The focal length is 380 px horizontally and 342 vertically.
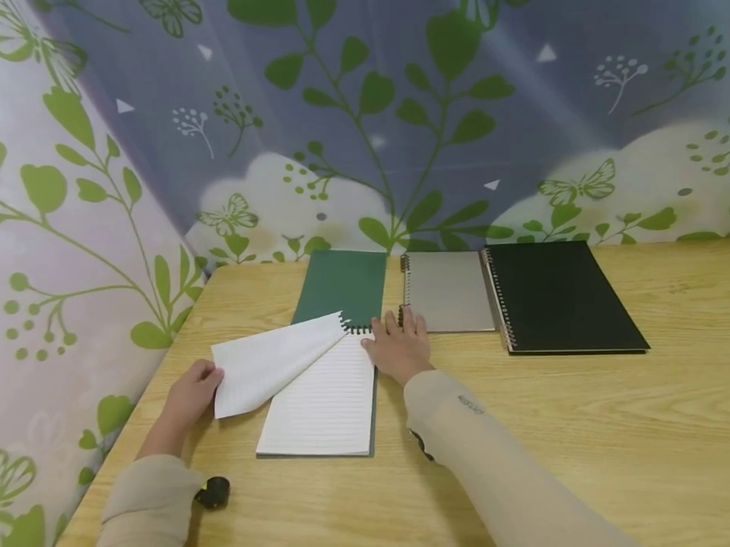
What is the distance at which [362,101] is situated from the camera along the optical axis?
537mm

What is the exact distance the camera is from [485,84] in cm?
49.4

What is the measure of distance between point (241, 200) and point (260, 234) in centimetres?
8.3

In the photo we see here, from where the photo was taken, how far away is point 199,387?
0.52 meters

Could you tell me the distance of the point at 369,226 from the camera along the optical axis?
27.88 inches

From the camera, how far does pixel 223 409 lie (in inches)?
19.72

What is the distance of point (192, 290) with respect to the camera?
0.73m

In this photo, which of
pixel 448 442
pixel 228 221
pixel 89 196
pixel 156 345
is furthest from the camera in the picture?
pixel 228 221

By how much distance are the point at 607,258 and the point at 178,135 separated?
758mm

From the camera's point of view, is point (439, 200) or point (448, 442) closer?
point (448, 442)

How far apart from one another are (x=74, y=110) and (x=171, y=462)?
0.50 metres

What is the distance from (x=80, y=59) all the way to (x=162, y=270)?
0.35 metres

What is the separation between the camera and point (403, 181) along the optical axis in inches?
24.59

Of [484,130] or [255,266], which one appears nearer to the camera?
[484,130]

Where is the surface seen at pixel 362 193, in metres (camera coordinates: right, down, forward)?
(-0.003, -0.152, 0.654)

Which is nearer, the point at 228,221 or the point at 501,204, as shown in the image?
the point at 501,204

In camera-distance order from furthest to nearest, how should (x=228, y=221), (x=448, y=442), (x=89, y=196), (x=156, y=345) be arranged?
(x=228, y=221) → (x=156, y=345) → (x=89, y=196) → (x=448, y=442)

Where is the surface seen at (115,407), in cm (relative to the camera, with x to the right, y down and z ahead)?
(-35.0, 20.9, 54.9)

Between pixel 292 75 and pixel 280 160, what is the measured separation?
14.6 centimetres

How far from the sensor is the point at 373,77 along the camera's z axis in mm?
511

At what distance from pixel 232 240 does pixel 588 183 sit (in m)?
0.64

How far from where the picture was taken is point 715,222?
632 mm

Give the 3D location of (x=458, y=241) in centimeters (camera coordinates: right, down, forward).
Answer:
(17.5, -6.7, 71.1)
